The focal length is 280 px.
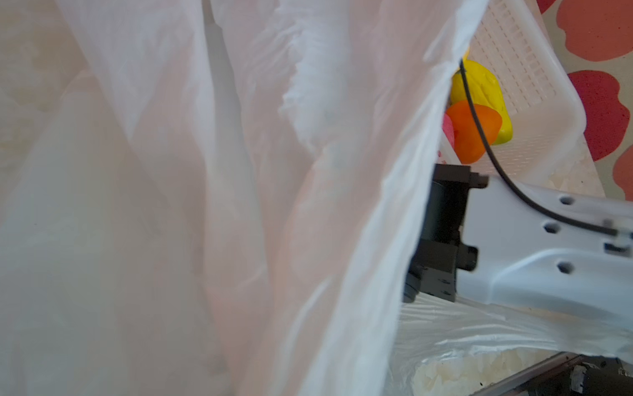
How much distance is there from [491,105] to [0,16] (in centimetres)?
55.9

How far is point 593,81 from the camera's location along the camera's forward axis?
65.8 centimetres

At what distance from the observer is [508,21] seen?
1.327 ft

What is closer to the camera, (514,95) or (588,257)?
(588,257)

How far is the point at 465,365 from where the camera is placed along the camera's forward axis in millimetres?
370

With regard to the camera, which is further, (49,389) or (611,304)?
(49,389)

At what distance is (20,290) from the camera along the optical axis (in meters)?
0.189

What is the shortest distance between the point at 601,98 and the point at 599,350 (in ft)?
2.272

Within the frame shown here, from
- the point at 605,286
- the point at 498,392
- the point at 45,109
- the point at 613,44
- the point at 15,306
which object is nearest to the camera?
the point at 605,286

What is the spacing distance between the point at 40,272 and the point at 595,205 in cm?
35.6

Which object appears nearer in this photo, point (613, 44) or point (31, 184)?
point (31, 184)

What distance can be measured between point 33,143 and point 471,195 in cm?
32.8

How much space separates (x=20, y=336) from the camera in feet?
0.605

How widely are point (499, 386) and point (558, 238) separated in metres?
0.334

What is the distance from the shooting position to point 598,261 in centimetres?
13.8

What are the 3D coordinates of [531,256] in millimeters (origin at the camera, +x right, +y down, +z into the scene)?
(94, 24, 140)

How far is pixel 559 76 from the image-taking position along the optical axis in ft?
1.313

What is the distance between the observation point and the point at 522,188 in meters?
0.162

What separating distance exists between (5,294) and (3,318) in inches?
0.63

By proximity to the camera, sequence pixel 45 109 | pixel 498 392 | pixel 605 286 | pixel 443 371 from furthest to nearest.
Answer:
pixel 498 392 → pixel 443 371 → pixel 45 109 → pixel 605 286

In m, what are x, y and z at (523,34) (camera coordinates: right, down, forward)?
(0.270, -0.203, 0.401)

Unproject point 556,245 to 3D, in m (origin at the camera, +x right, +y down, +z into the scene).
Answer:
(0.106, 0.019, 0.142)

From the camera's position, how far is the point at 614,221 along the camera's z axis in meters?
0.147
